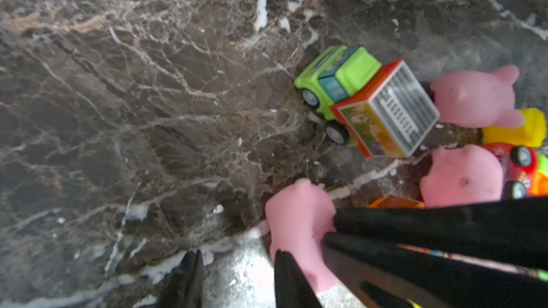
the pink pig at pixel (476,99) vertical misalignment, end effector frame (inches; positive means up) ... 1.5
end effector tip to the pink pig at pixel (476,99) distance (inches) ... 5.9
